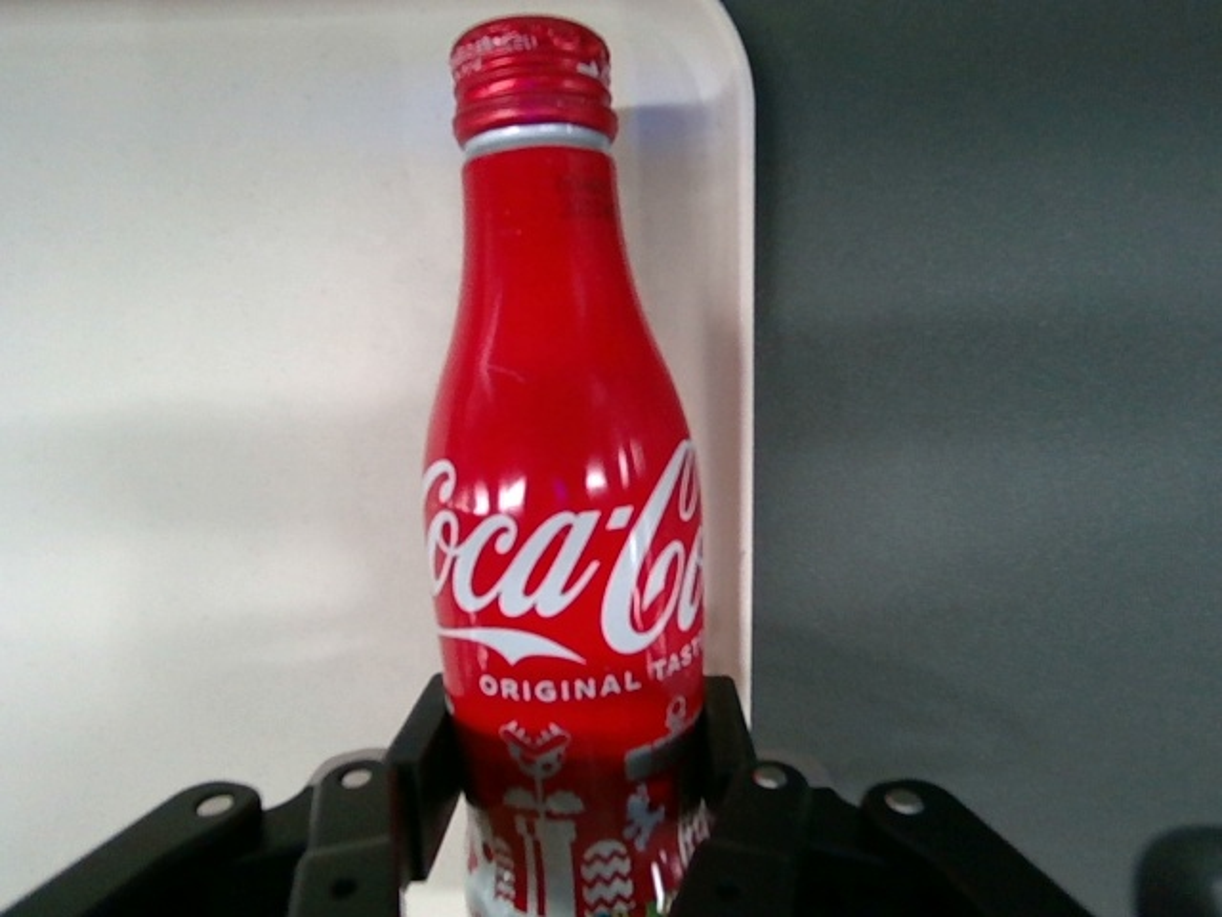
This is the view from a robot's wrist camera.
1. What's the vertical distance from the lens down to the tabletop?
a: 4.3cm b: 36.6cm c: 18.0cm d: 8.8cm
c
